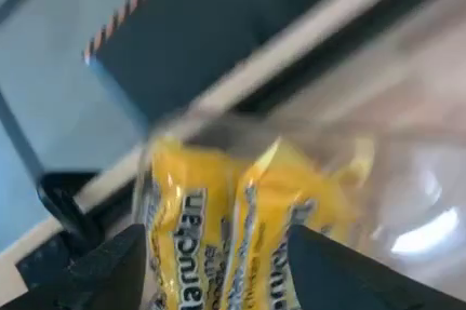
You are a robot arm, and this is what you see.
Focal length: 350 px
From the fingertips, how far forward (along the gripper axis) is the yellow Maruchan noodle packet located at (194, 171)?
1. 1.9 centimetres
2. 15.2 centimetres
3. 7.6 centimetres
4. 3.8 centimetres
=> 3.
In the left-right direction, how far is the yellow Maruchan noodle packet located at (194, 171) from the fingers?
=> left by 0.6 centimetres
